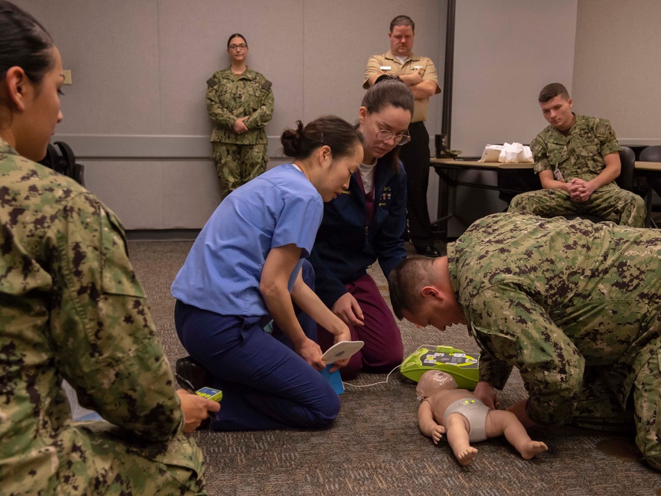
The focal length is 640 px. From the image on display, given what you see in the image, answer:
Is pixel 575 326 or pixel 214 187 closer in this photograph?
pixel 575 326

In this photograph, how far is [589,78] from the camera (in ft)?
21.8

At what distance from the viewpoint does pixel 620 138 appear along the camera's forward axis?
266 inches

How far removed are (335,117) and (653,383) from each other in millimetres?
1237

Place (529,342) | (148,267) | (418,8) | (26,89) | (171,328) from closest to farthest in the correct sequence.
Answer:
1. (26,89)
2. (529,342)
3. (171,328)
4. (148,267)
5. (418,8)

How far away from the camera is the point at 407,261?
1.93m

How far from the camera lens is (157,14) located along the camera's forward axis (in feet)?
19.2

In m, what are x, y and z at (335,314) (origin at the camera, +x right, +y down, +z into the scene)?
(0.02, 0.25, 2.41)

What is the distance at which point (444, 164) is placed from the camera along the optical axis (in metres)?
5.30

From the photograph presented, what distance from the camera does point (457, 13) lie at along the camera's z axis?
5.76 metres

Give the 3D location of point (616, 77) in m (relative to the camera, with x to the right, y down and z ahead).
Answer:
(2.98, -1.78, 6.70)

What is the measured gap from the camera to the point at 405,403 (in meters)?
2.24

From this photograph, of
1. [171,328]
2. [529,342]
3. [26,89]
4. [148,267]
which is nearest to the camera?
[26,89]

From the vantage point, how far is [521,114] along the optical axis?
19.9ft

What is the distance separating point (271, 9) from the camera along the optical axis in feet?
19.7

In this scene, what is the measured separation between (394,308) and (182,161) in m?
4.55

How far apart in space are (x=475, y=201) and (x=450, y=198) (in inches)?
9.4

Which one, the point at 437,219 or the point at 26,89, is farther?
the point at 437,219

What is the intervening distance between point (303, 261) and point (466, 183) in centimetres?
355

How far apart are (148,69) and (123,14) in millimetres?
516

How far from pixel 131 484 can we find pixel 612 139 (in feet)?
13.1

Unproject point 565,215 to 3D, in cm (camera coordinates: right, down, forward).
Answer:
(152, -21, 415)

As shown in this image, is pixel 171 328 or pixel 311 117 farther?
pixel 311 117
